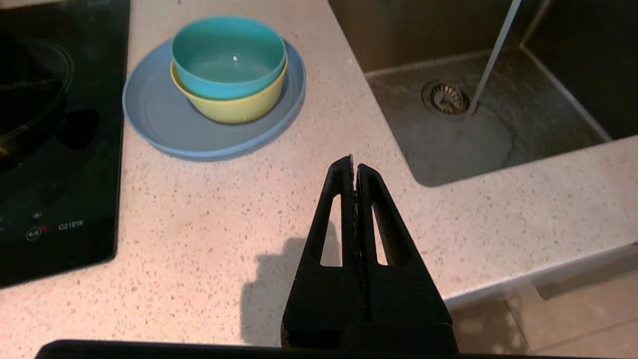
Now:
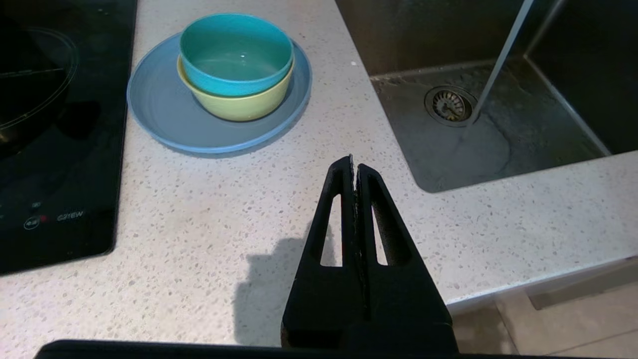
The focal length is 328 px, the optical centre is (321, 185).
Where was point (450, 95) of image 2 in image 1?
[448, 88]
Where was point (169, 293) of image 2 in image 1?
[172, 297]
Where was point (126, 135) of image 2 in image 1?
[124, 143]
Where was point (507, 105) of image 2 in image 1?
[505, 95]
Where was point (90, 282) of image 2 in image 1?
[93, 290]
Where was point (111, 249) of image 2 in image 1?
[113, 256]
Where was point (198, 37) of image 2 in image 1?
[190, 41]
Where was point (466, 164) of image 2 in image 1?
[466, 157]
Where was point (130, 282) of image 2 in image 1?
[133, 288]
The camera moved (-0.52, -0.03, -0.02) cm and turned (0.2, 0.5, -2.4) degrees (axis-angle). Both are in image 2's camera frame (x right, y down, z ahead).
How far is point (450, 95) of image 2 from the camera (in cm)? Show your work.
Match in image 1: (448, 88)
Lens distortion: small
Without the rotation = (448, 88) rotated by (-0.2, -0.5, 2.4) degrees = (448, 95)
Parallax in x = 448 - 450 = -2 px, too small to triangulate
Depth by eye ≈ 71.8 cm
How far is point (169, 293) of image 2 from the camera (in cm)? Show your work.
Match in image 1: (172, 297)
Lens distortion: small
Without the rotation = (172, 297) rotated by (-0.2, -0.5, 2.4) degrees = (164, 292)
Parallax in x = 164 - 169 = -5 px, too small to triangulate
Depth by eye ≈ 26.7 cm
